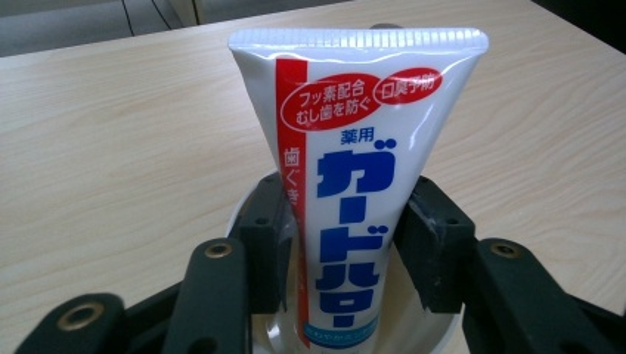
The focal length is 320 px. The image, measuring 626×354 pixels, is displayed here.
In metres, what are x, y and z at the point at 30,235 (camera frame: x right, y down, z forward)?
(-0.171, 0.035, 0.192)

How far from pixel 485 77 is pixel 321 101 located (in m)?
0.33

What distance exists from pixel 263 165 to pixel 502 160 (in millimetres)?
193

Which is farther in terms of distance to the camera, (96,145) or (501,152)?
(501,152)

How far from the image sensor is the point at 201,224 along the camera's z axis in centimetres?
20.6

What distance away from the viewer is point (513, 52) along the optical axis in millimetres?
363

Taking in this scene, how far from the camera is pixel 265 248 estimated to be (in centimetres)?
7.4

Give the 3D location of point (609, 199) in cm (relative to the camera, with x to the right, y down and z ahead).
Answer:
(22.8, 1.7, 24.5)

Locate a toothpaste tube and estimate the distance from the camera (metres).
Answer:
(352, 183), 0.079 metres

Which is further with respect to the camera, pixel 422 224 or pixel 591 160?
pixel 591 160

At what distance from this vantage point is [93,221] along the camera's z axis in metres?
0.20

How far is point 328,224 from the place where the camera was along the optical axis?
0.277 ft

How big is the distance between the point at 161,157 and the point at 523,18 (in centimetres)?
46.8

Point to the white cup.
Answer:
(415,325)

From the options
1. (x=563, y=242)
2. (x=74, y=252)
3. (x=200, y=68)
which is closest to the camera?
(x=74, y=252)

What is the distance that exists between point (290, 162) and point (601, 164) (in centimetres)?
31.2

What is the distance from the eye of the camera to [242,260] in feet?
0.22

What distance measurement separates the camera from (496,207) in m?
0.23

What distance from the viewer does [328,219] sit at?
0.08m
